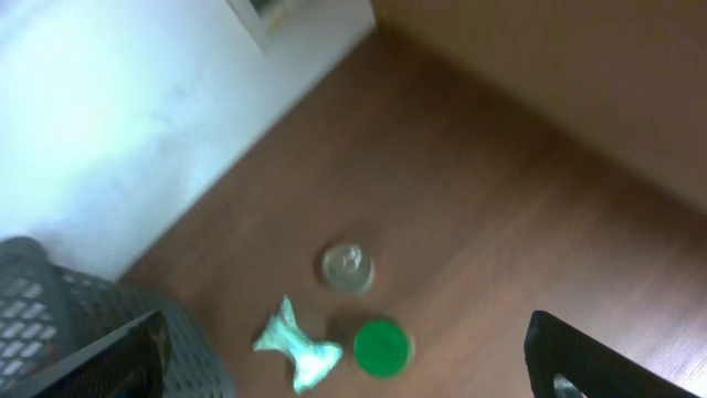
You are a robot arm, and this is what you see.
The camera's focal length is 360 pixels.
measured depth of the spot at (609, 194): 0.498 m.
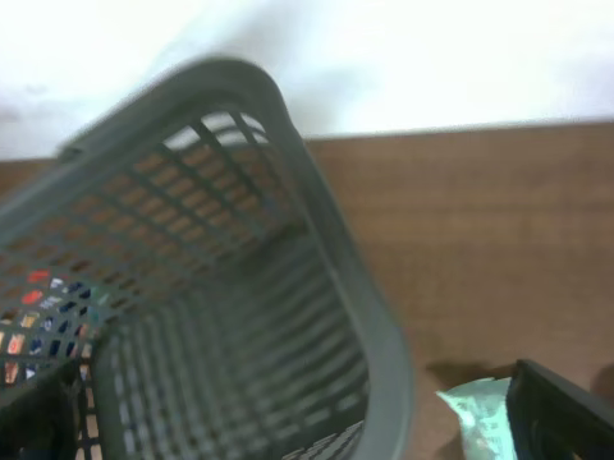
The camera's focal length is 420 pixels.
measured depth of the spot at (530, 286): 0.436 m.
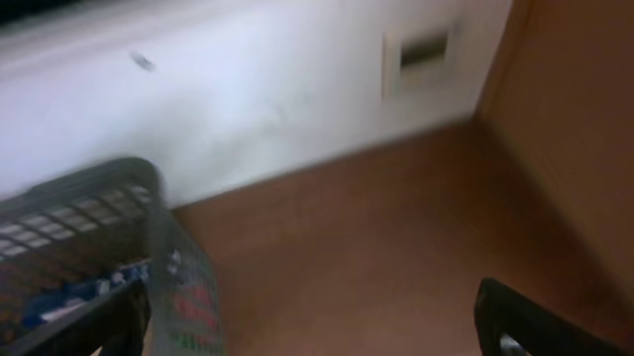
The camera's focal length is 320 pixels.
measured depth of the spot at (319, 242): 0.604 m.
